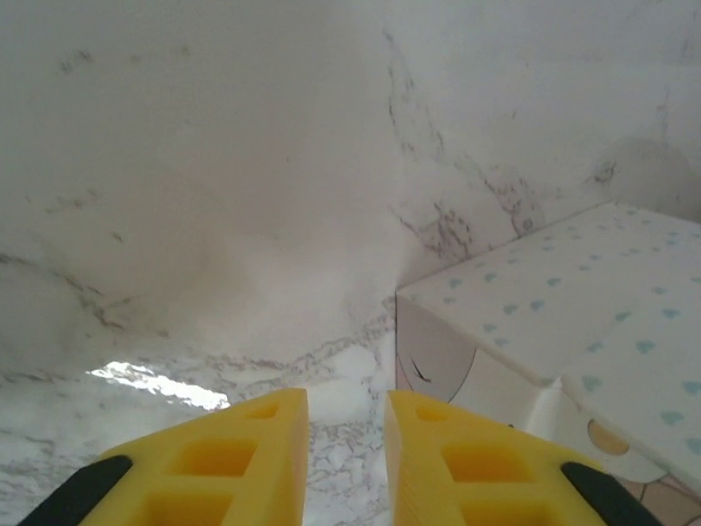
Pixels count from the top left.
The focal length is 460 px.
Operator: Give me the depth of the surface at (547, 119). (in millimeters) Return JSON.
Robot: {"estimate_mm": 147}
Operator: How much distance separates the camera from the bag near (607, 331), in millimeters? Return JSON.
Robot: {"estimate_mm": 110}
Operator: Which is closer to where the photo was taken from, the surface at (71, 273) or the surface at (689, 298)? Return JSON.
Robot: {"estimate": "surface at (71, 273)"}
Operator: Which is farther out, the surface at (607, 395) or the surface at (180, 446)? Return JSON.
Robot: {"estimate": "surface at (607, 395)"}
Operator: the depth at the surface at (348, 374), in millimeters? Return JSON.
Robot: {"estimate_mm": 137}
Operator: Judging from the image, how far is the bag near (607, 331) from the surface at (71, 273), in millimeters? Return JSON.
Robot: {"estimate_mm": 117}
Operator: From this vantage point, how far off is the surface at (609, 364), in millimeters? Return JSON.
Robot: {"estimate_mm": 100}
